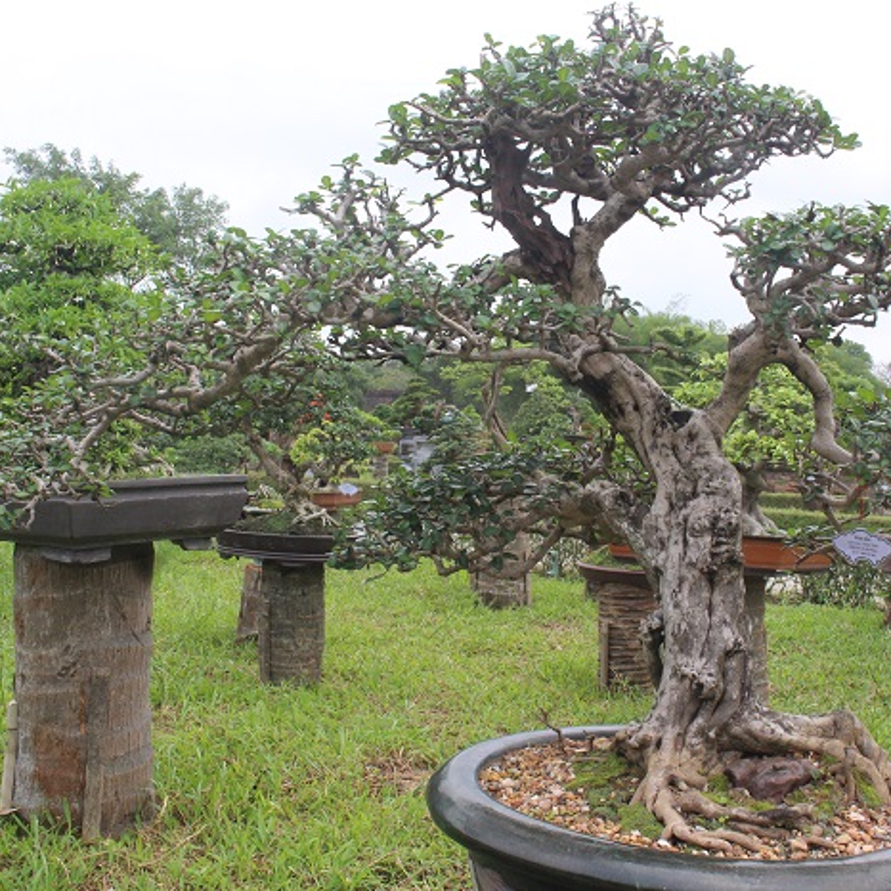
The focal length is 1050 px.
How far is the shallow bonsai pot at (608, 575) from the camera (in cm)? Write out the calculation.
Edges: (579, 573), (648, 578)
Actual size ≈ 31.4 cm
Size in the image = √((648 - 579)² + (578 - 573)²) = 69 px
Distance from the camera = focal length · actual size / size in the image = 1050 · 31.4 / 69 = 477.8 cm
